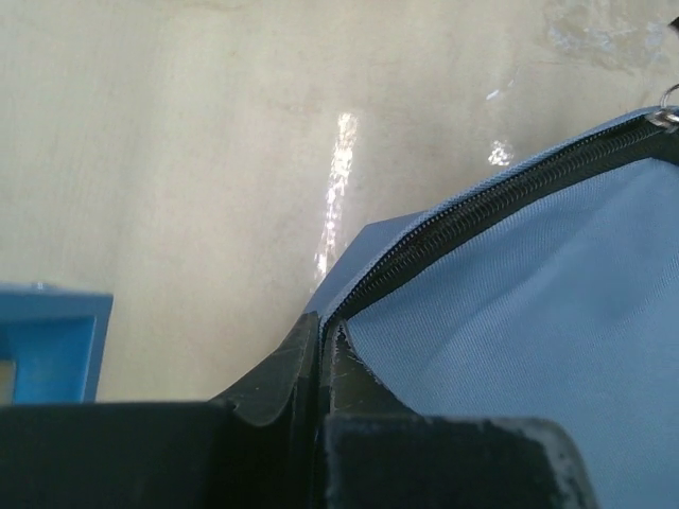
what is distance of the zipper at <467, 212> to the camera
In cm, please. About 13.5 centimetres.
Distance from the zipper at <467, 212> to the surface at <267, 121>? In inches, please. About 6.1 inches.
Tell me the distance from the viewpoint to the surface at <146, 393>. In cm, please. About 22.7 centimetres.
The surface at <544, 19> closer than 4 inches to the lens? No.
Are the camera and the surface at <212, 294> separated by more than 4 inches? Yes.
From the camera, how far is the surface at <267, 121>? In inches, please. About 9.6 inches.
